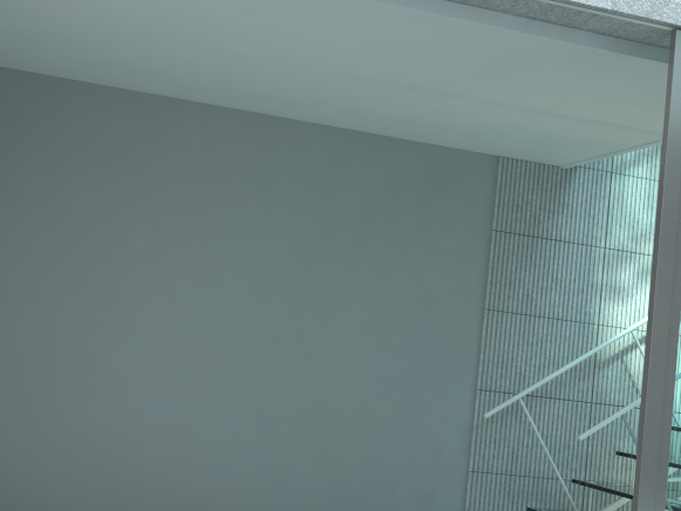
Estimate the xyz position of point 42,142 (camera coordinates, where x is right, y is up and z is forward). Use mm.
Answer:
(-1350, 513, 4632)

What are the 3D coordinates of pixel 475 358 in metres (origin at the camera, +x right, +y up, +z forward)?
(0.67, -0.51, 5.27)

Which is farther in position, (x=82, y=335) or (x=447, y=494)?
(x=447, y=494)

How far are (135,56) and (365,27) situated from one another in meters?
1.14

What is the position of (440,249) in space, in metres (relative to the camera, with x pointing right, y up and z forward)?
(0.50, 0.03, 5.24)

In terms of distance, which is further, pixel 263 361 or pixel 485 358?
pixel 485 358

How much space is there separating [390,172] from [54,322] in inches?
70.4

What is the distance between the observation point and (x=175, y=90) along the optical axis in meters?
4.71

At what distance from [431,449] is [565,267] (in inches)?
46.4

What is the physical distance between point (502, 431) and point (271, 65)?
229 centimetres

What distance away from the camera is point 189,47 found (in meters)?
3.99

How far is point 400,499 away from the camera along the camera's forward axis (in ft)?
16.7

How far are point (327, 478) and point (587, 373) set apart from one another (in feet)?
4.90

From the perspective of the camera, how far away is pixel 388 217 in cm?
516

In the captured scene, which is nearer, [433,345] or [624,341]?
[433,345]

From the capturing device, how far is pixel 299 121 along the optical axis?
504cm

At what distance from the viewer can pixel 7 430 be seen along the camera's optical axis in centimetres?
451

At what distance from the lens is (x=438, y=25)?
3.44 m

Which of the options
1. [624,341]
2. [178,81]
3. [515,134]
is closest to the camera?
[178,81]

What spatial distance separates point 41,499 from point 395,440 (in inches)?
66.8

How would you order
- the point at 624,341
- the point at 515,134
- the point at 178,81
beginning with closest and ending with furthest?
the point at 178,81
the point at 515,134
the point at 624,341

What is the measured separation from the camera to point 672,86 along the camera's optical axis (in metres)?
3.35

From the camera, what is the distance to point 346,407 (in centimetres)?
503
